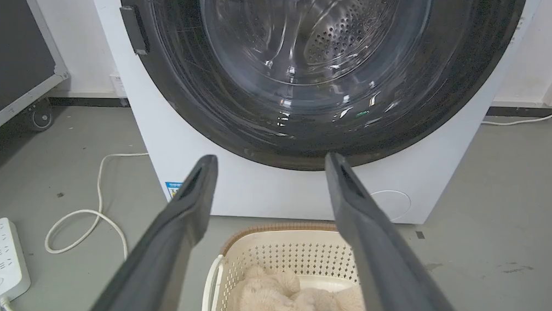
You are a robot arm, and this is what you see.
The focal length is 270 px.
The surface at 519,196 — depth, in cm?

71.3cm.

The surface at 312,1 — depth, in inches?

14.7in.

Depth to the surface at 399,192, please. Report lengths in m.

0.555m.

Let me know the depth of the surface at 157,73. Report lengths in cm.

38.6cm.

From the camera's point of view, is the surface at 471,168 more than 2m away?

No.

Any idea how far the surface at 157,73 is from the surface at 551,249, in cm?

90.7cm.

